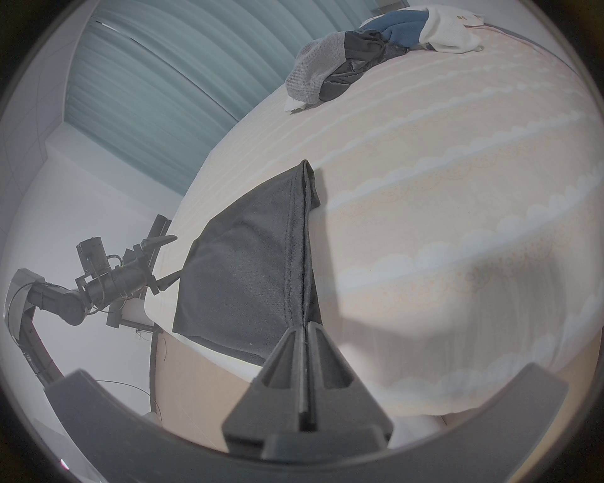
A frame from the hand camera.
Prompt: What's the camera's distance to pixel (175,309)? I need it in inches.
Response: 12.1 inches

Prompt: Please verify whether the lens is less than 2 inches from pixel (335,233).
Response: no

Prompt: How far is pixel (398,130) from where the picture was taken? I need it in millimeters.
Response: 138 millimeters

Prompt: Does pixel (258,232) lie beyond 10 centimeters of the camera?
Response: yes

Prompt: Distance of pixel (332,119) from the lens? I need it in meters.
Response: 0.222 meters

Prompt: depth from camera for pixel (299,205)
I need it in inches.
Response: 5.8 inches

